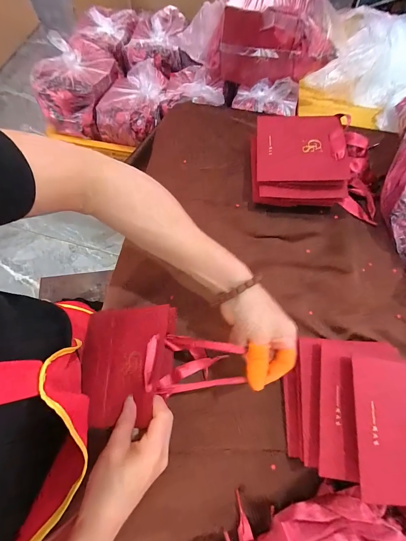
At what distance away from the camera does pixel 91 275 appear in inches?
25.80

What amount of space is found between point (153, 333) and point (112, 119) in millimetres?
522

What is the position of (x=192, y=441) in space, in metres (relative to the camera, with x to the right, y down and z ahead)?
(-0.013, 0.217, 0.318)

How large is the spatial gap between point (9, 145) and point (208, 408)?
0.347 m

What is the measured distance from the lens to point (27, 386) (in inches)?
7.00

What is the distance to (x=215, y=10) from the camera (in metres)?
0.515

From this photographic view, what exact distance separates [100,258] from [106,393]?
756mm

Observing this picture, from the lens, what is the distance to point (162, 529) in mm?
293

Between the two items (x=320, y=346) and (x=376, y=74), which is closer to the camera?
(x=320, y=346)

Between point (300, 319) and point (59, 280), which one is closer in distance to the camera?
point (300, 319)

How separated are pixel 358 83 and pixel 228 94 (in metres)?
0.308

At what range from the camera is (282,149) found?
1.366 feet

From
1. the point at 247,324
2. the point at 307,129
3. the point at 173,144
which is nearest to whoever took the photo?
the point at 247,324

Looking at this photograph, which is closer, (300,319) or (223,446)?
(223,446)

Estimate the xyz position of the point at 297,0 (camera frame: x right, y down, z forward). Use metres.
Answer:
(0.181, -0.518, 0.479)

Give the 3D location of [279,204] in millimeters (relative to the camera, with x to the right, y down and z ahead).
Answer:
(129, -111, 420)

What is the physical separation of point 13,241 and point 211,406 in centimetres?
106.5

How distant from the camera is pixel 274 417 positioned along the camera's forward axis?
12.74 inches

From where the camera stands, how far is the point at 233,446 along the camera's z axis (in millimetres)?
317

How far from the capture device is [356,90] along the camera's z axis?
1.977ft

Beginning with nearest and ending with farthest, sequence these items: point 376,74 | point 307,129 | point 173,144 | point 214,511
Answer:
1. point 214,511
2. point 307,129
3. point 173,144
4. point 376,74

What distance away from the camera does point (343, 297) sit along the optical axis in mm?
381

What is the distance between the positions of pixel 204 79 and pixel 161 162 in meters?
0.258
